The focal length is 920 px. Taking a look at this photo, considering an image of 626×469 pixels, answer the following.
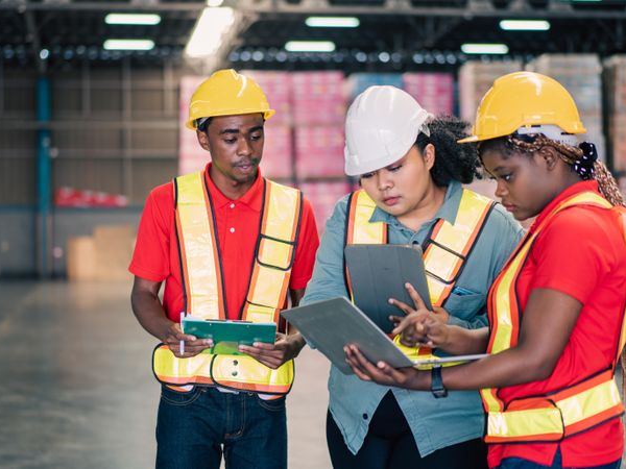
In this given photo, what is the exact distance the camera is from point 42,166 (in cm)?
2112

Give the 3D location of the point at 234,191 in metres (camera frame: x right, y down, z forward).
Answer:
(-0.27, -0.15, 3.11)

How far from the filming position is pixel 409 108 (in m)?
2.52

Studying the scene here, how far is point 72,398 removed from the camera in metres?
7.87

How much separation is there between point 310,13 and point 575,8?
18.3 ft

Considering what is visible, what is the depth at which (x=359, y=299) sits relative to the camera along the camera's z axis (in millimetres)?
2486

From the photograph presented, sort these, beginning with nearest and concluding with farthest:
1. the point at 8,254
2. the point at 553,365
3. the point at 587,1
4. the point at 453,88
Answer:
1. the point at 553,365
2. the point at 453,88
3. the point at 587,1
4. the point at 8,254

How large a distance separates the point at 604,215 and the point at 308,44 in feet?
64.8

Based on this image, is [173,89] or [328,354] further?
[173,89]

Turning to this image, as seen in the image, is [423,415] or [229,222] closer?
[423,415]

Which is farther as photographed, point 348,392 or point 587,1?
point 587,1

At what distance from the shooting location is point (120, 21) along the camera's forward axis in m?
19.4

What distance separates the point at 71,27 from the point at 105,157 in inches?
123

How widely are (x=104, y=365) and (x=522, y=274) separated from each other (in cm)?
783

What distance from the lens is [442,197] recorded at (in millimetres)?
2664

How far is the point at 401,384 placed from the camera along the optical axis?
2.25m

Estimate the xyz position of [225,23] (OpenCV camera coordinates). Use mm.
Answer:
(-1613, -3913, 17092)

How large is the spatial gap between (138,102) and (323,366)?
1383 cm

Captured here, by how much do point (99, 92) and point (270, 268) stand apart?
19.6 metres

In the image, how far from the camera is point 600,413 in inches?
82.2

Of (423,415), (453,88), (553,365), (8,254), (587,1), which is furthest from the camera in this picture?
(8,254)

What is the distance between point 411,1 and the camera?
1855cm

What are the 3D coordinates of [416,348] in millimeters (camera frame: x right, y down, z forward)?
(282, 310, 2504)
